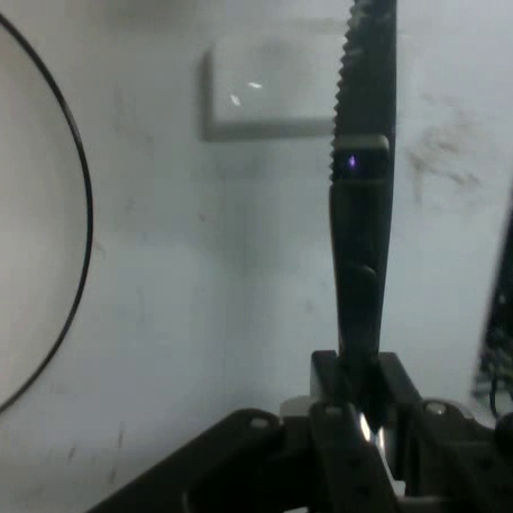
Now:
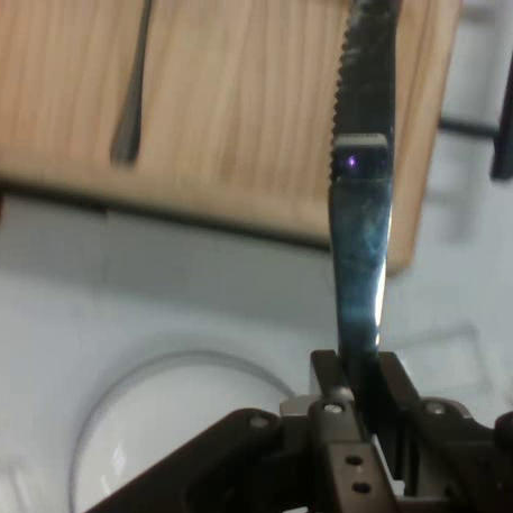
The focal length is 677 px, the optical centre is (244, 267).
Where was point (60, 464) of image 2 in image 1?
out of view
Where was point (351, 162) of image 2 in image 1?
moved
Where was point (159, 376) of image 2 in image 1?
out of view
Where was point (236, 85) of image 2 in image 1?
out of view
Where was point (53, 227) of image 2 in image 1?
out of view
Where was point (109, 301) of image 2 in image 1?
out of view
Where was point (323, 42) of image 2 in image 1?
out of view
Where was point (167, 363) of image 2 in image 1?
out of view
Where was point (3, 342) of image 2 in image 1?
out of view
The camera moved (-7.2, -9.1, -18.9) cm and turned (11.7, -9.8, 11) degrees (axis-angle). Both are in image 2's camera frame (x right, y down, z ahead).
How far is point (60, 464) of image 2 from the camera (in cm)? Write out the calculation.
Same point in image 1: out of view, so can't triangulate
Depth by eye ≈ 49.1 cm
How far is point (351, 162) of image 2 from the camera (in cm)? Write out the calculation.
Same point in image 1: it moved, so can't triangulate
Depth by eye ≈ 16.3 cm
